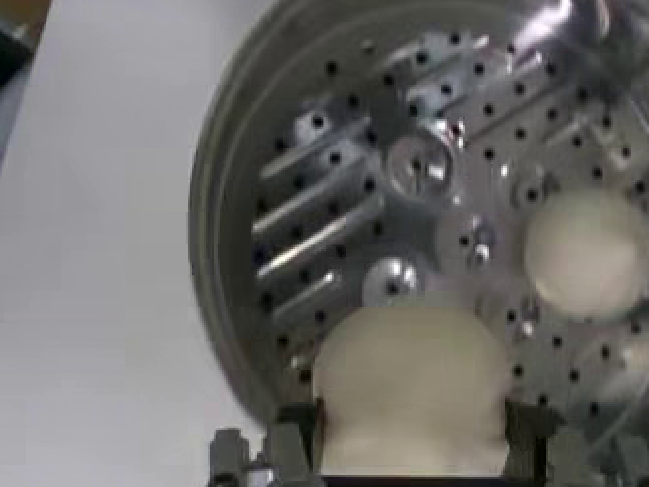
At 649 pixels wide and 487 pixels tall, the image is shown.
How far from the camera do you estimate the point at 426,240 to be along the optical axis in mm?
369

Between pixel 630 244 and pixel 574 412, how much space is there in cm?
10.7

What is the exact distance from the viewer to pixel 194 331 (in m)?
0.500

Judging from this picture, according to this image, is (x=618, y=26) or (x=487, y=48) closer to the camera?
(x=618, y=26)

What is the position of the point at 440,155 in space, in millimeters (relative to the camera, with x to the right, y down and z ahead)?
(69, -51, 377)

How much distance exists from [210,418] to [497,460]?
0.312m

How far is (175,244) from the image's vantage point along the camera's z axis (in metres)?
0.506

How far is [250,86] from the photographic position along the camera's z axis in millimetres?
331

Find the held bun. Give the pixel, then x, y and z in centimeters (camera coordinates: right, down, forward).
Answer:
[412, 387], at (3.2, 5.1, 22.8)

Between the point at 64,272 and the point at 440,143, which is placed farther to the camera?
the point at 64,272

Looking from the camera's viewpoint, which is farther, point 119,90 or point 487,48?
point 119,90

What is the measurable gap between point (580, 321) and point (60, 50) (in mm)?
428

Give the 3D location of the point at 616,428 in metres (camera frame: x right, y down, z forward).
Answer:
(0.172, 0.109, 0.364)

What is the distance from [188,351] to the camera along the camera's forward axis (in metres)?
0.498

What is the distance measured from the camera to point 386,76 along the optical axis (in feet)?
1.251

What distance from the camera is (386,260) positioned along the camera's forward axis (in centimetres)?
36.6

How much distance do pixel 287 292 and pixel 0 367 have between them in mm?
255

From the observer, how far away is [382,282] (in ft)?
1.195
